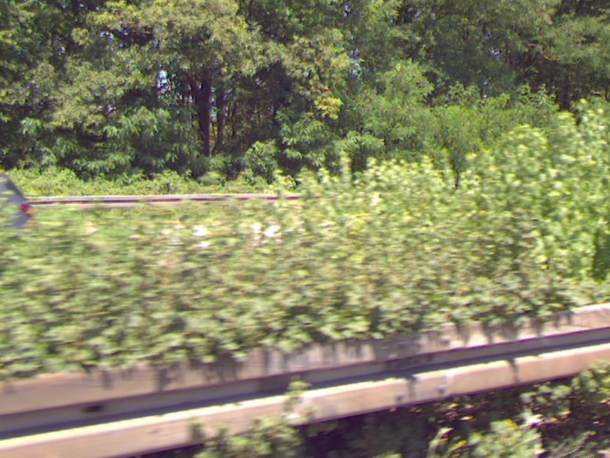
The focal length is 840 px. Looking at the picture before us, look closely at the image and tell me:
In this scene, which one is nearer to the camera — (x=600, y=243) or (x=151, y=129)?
(x=600, y=243)

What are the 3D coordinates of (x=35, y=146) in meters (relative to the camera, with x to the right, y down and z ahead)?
(-9.80, -2.87, 30.04)

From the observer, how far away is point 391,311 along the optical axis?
3.32 meters

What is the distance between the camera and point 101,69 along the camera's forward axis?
90.4 ft

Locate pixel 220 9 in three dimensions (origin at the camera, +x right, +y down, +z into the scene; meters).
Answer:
(-2.94, -7.26, 28.48)

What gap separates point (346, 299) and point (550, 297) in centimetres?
109

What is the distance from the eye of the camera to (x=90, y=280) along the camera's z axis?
105 inches

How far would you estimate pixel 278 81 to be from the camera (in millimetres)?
34049

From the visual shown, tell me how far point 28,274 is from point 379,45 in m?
34.3

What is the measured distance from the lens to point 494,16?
3615 centimetres

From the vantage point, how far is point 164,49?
92.6 feet

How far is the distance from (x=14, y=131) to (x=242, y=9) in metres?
10.4

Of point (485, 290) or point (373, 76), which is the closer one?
point (485, 290)

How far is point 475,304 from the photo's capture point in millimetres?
3562

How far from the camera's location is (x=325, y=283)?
3.33 meters

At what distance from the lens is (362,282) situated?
11.5 ft

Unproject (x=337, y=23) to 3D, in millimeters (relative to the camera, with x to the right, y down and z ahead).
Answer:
(1409, -8714, 36711)

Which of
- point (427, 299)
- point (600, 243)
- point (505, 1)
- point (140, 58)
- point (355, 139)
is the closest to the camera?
point (427, 299)

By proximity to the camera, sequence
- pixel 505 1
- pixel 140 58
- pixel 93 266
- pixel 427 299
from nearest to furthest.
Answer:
pixel 93 266 → pixel 427 299 → pixel 140 58 → pixel 505 1

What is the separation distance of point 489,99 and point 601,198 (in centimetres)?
3059

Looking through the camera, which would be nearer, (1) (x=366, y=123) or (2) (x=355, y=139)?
(2) (x=355, y=139)

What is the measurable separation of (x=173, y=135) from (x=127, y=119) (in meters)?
2.23

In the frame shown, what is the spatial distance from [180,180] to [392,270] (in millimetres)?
24661
